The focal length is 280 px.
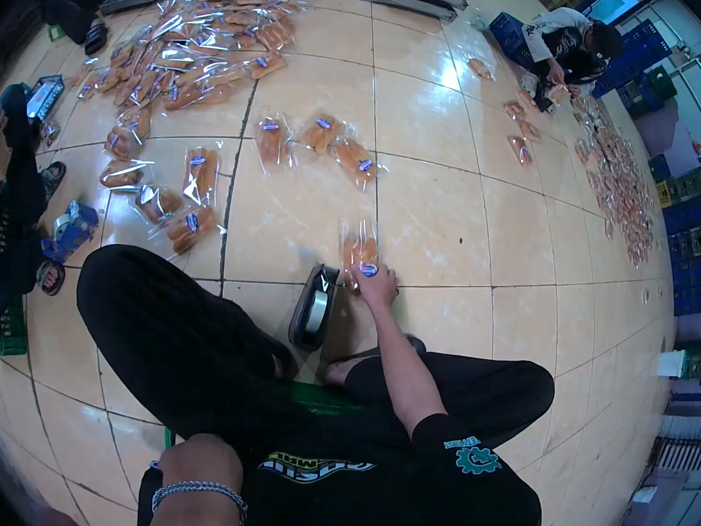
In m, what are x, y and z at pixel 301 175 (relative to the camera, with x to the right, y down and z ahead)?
(-0.135, -0.233, 0.719)

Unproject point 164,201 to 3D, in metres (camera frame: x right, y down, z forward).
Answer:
(-0.489, -0.154, 0.601)

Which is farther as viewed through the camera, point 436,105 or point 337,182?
point 436,105

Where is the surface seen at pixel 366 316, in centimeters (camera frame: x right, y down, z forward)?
(4.1, 13.8, 71.6)

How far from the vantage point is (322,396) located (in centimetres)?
59.9

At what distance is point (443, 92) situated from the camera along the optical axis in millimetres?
936

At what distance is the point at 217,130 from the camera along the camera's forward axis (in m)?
0.675

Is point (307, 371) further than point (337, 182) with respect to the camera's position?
No

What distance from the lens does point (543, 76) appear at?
1010 mm

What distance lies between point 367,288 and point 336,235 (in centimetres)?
17.5

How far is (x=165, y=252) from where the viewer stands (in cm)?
59.0

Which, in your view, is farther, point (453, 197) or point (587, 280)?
point (587, 280)

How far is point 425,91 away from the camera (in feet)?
2.991

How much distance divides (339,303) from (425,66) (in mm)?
1016

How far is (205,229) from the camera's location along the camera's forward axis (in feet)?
2.066

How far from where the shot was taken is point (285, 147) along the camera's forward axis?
2.303 feet

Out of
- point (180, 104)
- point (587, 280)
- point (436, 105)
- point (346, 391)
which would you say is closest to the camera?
point (346, 391)

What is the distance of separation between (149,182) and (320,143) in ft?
1.657

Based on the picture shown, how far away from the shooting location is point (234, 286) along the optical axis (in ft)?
2.133

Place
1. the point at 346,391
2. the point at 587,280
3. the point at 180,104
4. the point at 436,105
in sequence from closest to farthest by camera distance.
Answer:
the point at 346,391, the point at 180,104, the point at 436,105, the point at 587,280

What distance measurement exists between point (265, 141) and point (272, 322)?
480mm

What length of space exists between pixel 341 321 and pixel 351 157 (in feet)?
1.475

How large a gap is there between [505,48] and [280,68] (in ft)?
4.776
